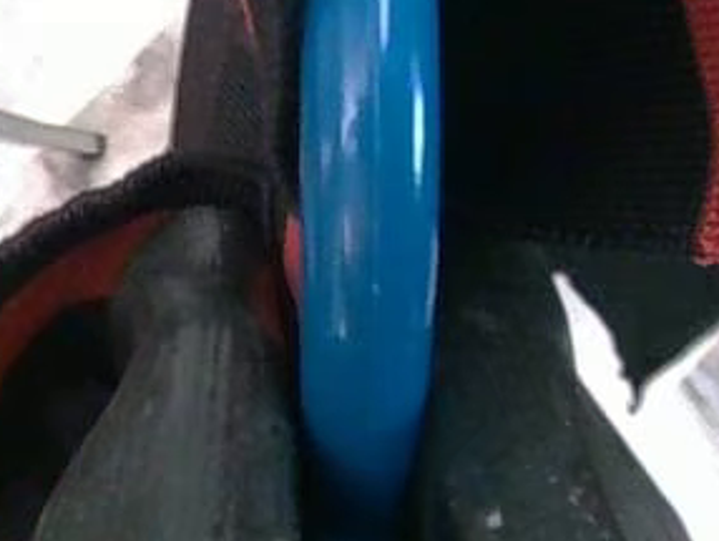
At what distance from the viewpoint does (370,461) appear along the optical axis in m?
0.07

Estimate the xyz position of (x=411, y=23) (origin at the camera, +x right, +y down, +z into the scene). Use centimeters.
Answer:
(0.3, -1.5, 6.3)

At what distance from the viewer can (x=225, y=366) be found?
0.219 ft

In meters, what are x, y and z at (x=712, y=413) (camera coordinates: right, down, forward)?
(0.277, 0.113, 0.846)

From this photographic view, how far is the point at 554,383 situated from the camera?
0.228 ft

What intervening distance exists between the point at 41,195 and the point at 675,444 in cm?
60.0

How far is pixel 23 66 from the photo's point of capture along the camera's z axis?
1057 millimetres

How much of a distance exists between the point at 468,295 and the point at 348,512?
0.062 feet

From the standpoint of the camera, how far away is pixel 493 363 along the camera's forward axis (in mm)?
70

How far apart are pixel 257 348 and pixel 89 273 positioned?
0.105ft

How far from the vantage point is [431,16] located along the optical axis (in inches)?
2.53

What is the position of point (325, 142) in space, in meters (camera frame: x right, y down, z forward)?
(-0.002, -0.008, 0.064)

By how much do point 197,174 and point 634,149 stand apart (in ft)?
0.13

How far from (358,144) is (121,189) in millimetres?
39

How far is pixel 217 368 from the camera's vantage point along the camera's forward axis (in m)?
0.07

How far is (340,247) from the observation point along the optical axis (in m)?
0.06

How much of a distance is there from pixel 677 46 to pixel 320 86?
0.082 ft

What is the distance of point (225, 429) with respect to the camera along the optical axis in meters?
0.06
